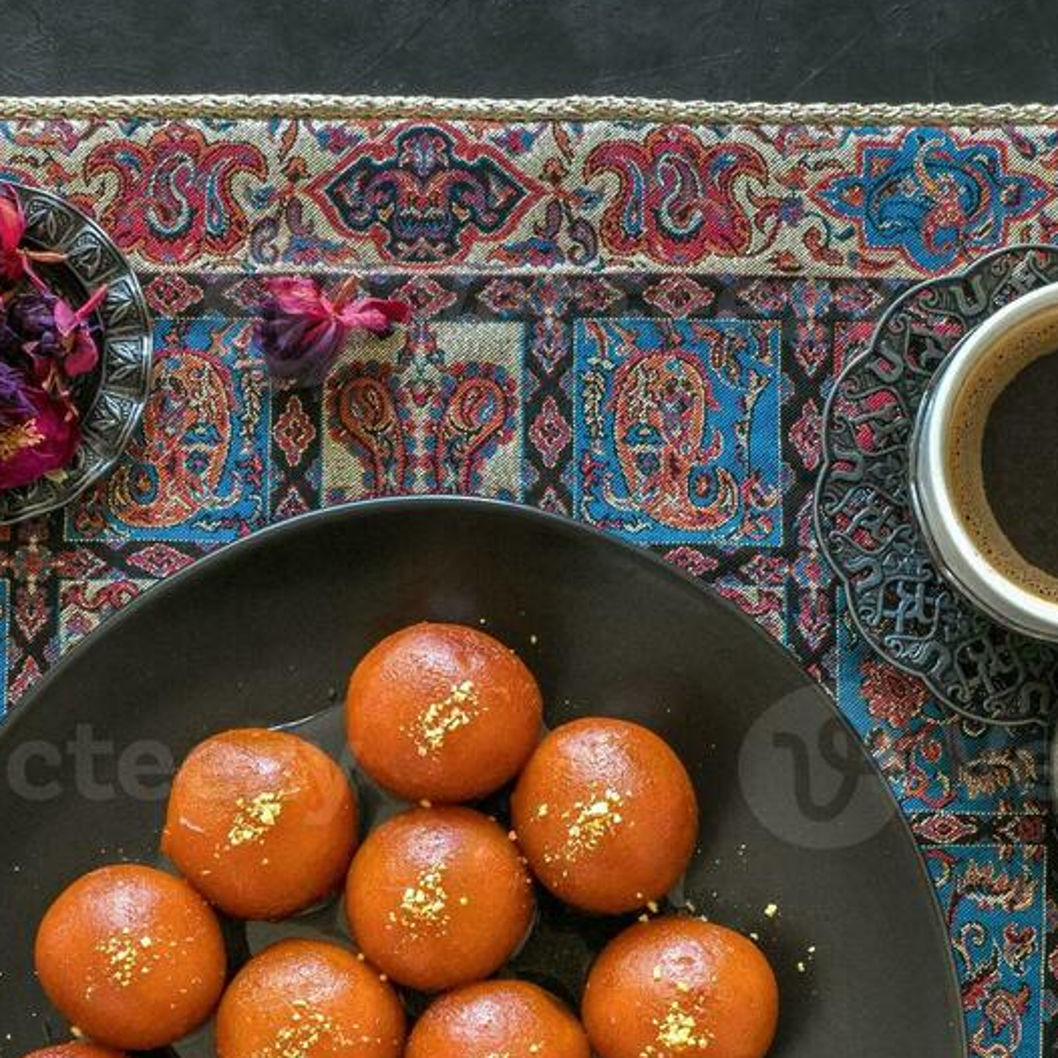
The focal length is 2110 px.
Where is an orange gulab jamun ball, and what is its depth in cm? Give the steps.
Location: (443, 713)
Opposite edges: (344, 713), (538, 713)
Size in the image = 538 - 344 = 194 px
Real size: about 3.6 cm
Distance from the camera = focal length * real size / size in the image = 2110 * 3.6 / 194 = 39.2 cm
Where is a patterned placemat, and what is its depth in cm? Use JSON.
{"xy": [614, 395], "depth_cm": 44.0}
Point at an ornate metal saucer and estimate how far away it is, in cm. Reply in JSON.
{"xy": [890, 521], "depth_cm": 42.6}
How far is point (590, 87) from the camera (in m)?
0.453
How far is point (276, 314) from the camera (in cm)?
43.1
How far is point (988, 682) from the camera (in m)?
0.428
